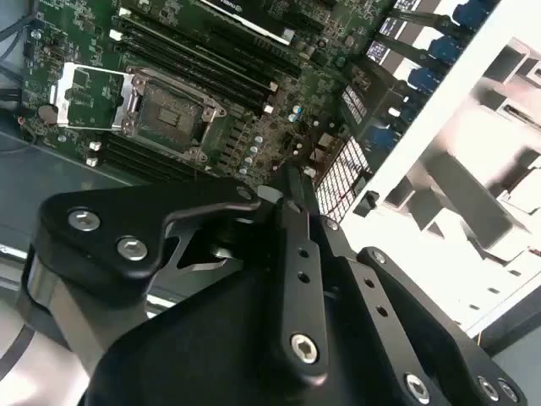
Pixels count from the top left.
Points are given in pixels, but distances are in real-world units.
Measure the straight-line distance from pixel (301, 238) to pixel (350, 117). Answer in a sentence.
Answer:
The actual distance between pixel (301, 238) and pixel (350, 117) is close to 0.195 metres.
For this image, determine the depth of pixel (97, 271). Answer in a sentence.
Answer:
The image puts pixel (97, 271) at a depth of 0.065 metres.
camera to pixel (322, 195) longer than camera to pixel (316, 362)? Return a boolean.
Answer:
true
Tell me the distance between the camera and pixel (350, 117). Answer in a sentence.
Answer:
Pixel (350, 117) sits 0.270 metres from the camera.
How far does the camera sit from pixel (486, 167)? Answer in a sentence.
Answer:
Pixel (486, 167) lies at roughly 0.373 metres from the camera.
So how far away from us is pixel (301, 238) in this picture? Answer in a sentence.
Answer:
Relative to the camera, pixel (301, 238) sits at a depth of 0.100 metres.
